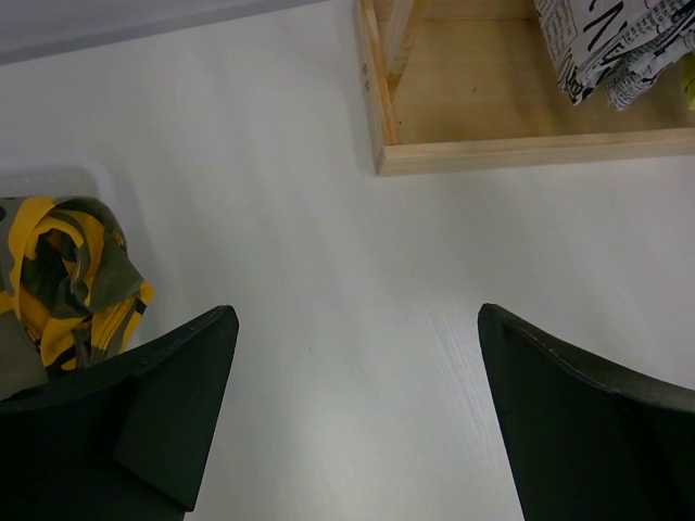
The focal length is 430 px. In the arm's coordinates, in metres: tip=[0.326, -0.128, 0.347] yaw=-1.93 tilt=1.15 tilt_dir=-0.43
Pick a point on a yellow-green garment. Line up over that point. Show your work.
Yellow-green garment: pixel (73, 288)
Where the gripper would land: (317, 360)
Offset right in the picture ~ -0.193 m
Offset up in the picture ~ 0.046 m
Picture right, in the arm's axes = (cos(yaw), sin(yaw)) = (cos(-1.93), sin(-1.93)) = (-0.352, -0.936)
Picture up, in the arm's axes = (-sin(yaw), cos(yaw)) = (0.936, -0.352)
Move = offset right * picture right + offset up * picture up = -0.193 * (-0.352, -0.936) + 0.046 * (0.936, -0.352) = (0.111, 0.164) m
Goal = tip + move = (0.326, -0.128) + (0.111, 0.164) = (0.437, 0.036) m
Distance to move = sqrt(0.111**2 + 0.164**2) = 0.198 m
Already lined up (within 0.02 m)? 0.198 >= 0.02, so no
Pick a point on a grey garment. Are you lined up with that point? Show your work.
Grey garment: pixel (23, 371)
Where the gripper would land: (317, 360)
Offset right in the picture ~ -0.262 m
Offset up in the picture ~ -0.014 m
Picture right, in the arm's axes = (cos(yaw), sin(yaw)) = (cos(-1.93), sin(-1.93)) = (-0.352, -0.936)
Picture up, in the arm's axes = (-sin(yaw), cos(yaw)) = (0.936, -0.352)
Move = offset right * picture right + offset up * picture up = -0.262 * (-0.352, -0.936) + (-0.014) * (0.936, -0.352) = (0.079, 0.250) m
Goal = tip + move = (0.326, -0.128) + (0.079, 0.250) = (0.405, 0.122) m
Distance to move = sqrt(0.079**2 + 0.250**2) = 0.262 m
Lined up (within 0.02 m)? 0.262 >= 0.02, so no
